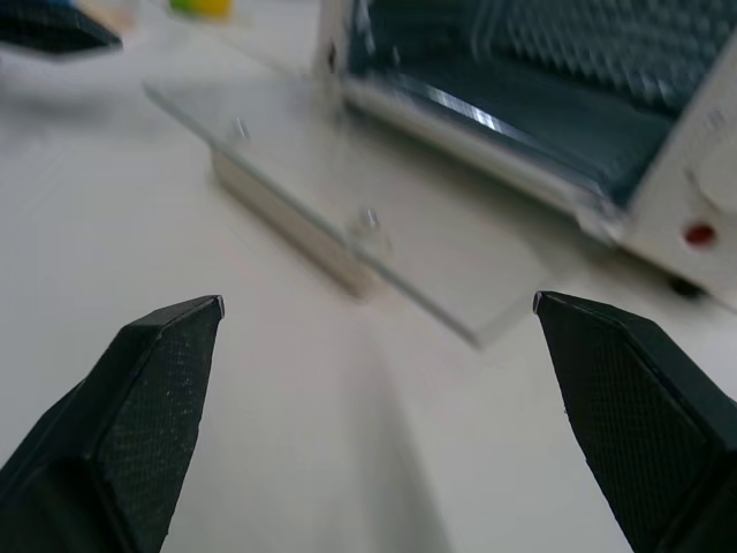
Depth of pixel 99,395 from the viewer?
Around 6.2 centimeters
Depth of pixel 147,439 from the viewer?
Around 6.7 centimeters
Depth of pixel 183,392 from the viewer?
Around 8.0 centimeters
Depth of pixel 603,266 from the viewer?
Around 25.4 centimeters
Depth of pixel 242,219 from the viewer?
Around 24.5 centimeters
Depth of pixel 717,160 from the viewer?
Around 20.2 centimeters
